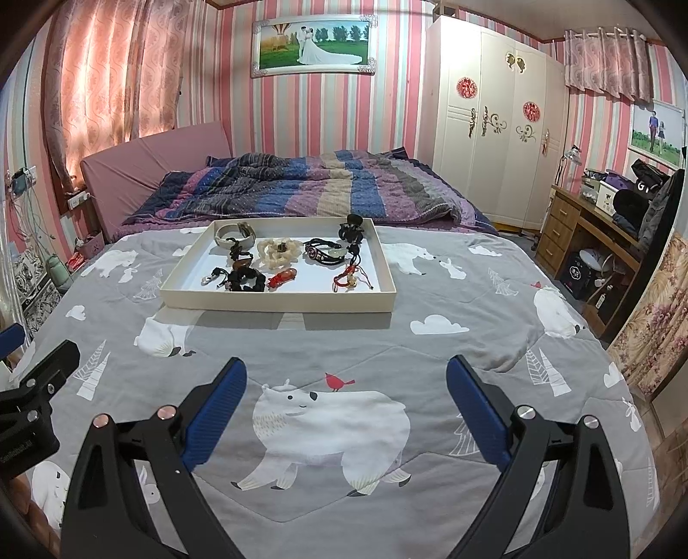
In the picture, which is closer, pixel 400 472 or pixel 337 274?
pixel 400 472

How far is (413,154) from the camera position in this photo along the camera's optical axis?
271.4 centimetres

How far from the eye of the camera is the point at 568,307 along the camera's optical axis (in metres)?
0.353

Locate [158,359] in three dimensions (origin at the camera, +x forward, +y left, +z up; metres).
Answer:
(0.256, 0.227, -0.094)

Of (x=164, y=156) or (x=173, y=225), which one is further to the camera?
(x=164, y=156)

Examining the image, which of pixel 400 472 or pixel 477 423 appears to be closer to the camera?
pixel 477 423

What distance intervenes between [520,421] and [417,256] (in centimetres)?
41.9

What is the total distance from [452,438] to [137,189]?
203.4 cm

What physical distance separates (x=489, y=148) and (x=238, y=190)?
2.270 meters

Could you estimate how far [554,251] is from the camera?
1.822 meters

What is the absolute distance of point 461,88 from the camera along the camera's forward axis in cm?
175.3

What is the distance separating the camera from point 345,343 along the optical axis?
303 millimetres

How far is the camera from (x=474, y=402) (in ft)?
0.276

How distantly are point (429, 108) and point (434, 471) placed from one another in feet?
9.360

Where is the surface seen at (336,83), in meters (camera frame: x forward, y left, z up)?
(2.258, 0.090, 2.130)

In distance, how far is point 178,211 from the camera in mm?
1283

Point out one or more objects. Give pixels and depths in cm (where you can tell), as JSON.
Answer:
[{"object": "shallow cream tray", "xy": [280, 301], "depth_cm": 32.6}, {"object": "red charm", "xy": [282, 277], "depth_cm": 39.0}, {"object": "pale watch band", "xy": [229, 234]}, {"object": "black scrunchie", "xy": [244, 280]}, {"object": "cream beaded bracelet", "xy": [280, 254]}, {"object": "wooden desk", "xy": [589, 232]}]

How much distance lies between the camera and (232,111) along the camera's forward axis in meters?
2.396
